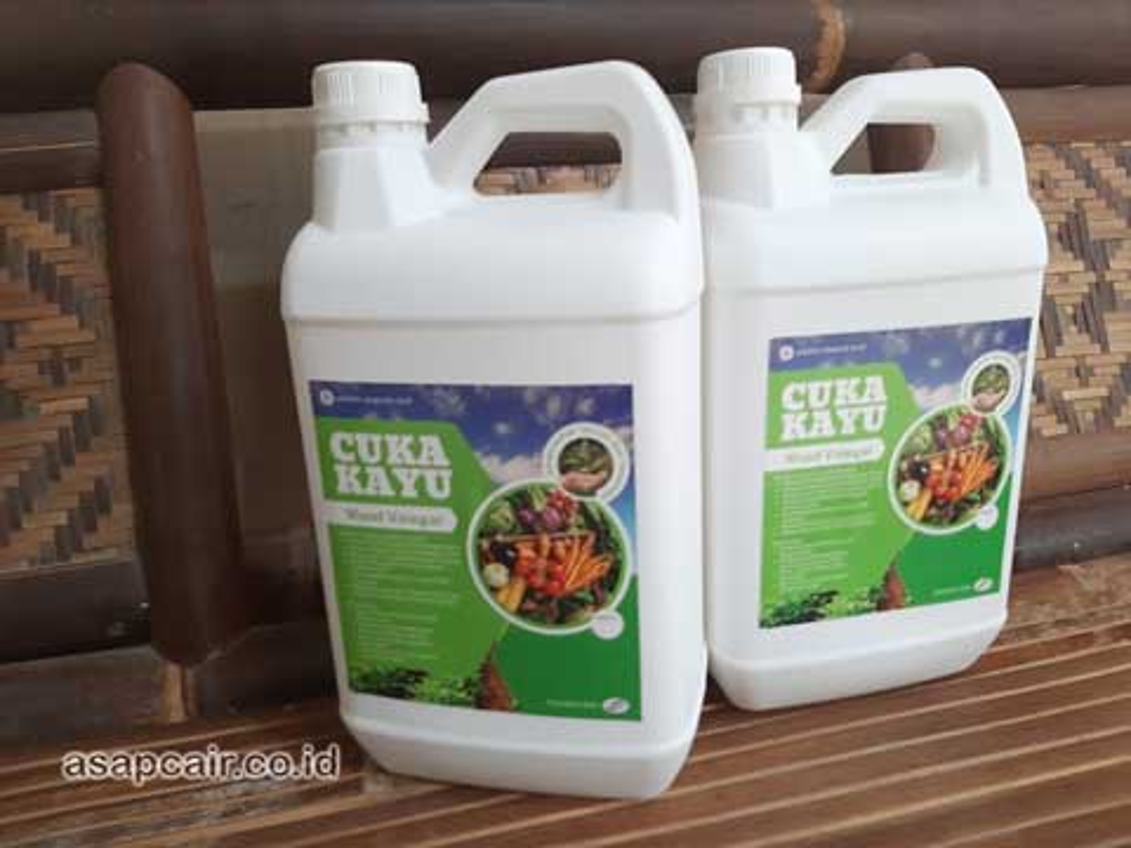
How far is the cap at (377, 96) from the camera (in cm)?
39.6
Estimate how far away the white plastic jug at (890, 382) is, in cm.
48.9
